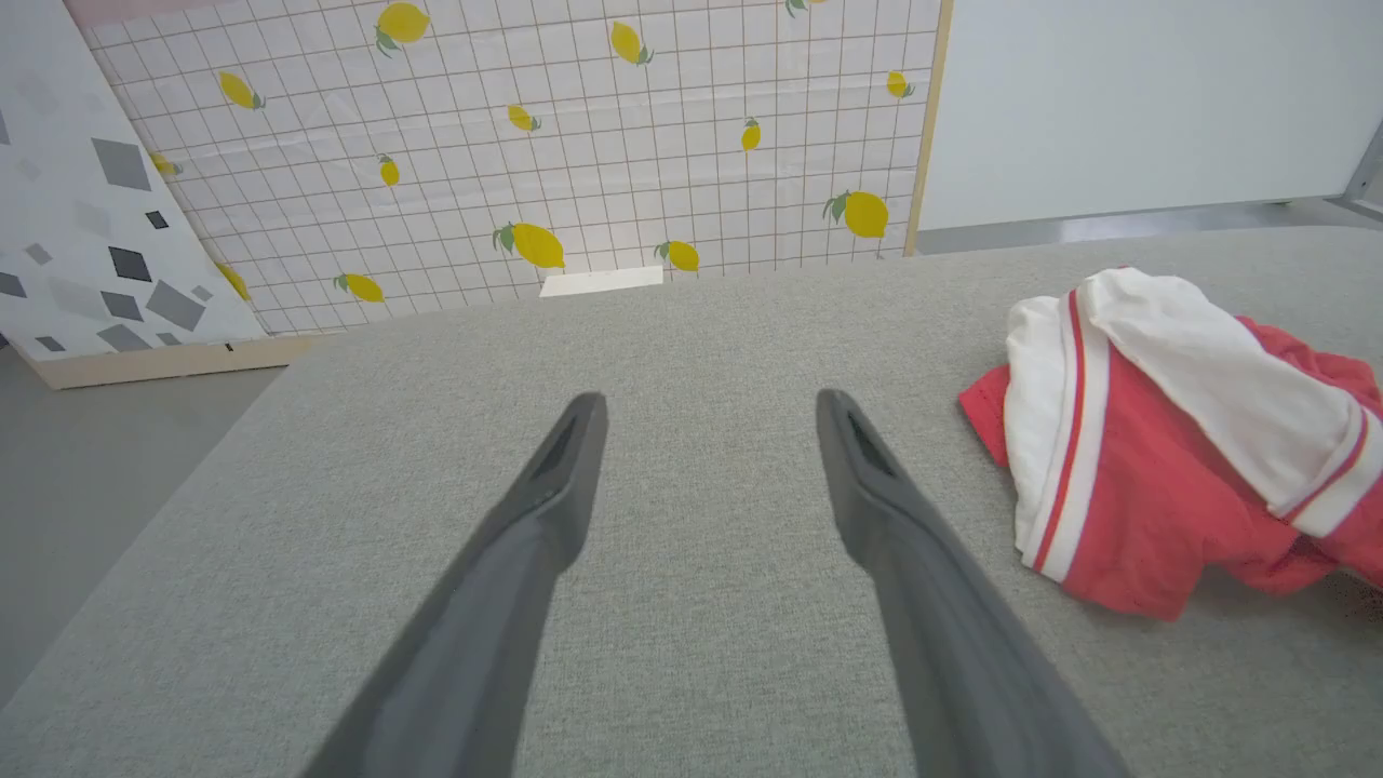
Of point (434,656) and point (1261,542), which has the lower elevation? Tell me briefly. Of point (434,656) and point (1261,542), point (1261,542) is lower.
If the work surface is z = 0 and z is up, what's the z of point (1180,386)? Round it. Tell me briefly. Point (1180,386) is 5 centimeters above the work surface.
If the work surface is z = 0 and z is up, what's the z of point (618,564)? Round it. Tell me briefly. Relative to the work surface, the height of point (618,564) is 0 centimeters.
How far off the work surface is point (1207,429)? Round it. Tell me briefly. Point (1207,429) is 4 centimeters above the work surface.
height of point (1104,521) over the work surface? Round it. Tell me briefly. Measured up from the work surface, point (1104,521) is at 2 centimeters.
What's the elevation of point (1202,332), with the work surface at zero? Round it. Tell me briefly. Point (1202,332) is 6 centimeters above the work surface.
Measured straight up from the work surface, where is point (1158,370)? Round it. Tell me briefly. Relative to the work surface, the height of point (1158,370) is 5 centimeters.
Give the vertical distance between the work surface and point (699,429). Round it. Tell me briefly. Relative to the work surface, the height of point (699,429) is 0 centimeters.
